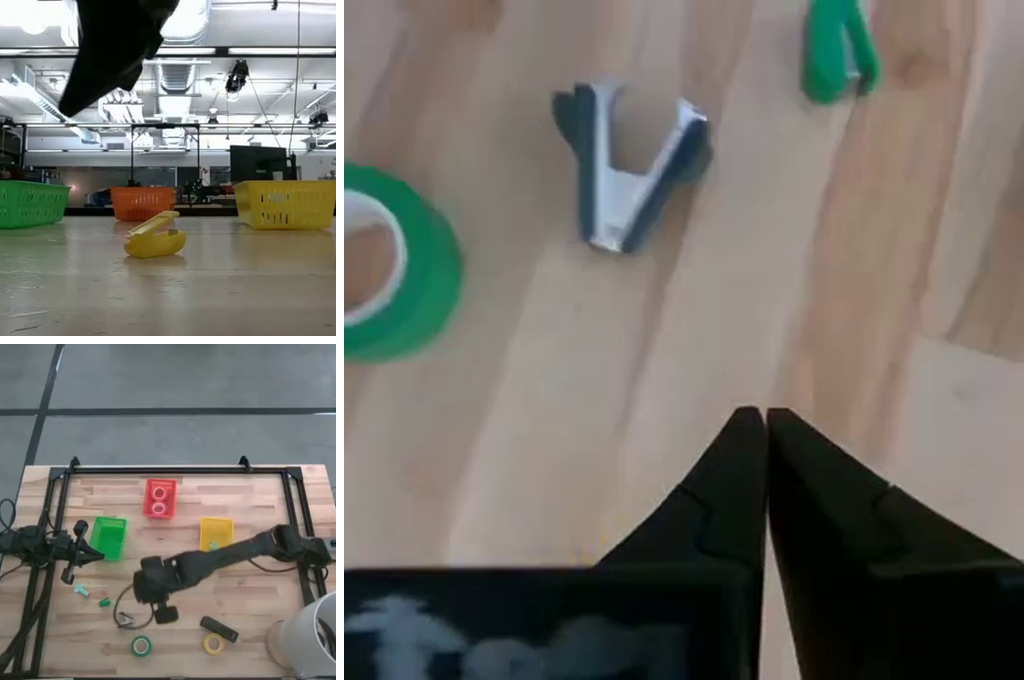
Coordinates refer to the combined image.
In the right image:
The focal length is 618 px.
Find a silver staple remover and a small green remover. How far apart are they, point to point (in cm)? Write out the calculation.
Silver staple remover: pixel (617, 197), depth ≈ 20.4 cm
Small green remover: pixel (835, 45), depth ≈ 21.6 cm
Offset in the image plane ≈ 9.4 cm
Depth offset = 21.6 − 20.4 = 1.2 cm
Total distance = √(offset in the image plane² + depth offset²) = √(9.4² + 1.2²) = 9.5 cm
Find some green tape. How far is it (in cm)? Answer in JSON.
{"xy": [346, 262], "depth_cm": 21.0}
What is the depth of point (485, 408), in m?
0.204
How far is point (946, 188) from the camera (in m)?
0.223
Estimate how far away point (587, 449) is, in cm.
20.3
